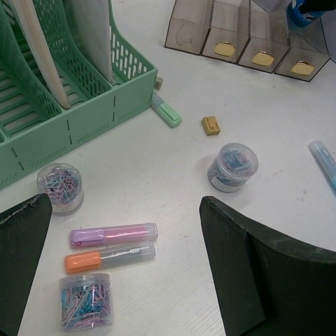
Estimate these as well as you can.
Looking down from my wrist, is the purple marker at (115, 233) off to my left? Yes or no?
yes
Which side would I find the orange marker at (108, 258) on relative to my fingers, left or right? Tell me briefly.
The orange marker at (108, 258) is positioned to the gripper's left.
Is the orange marker at (108, 258) still farther away than 30 millimetres along the line the tool tip is pointing? Yes or no?
yes
what depth is the purple marker at (115, 233) at
Tell me briefly.
In camera coordinates, the purple marker at (115, 233) has a depth of 367 millimetres.
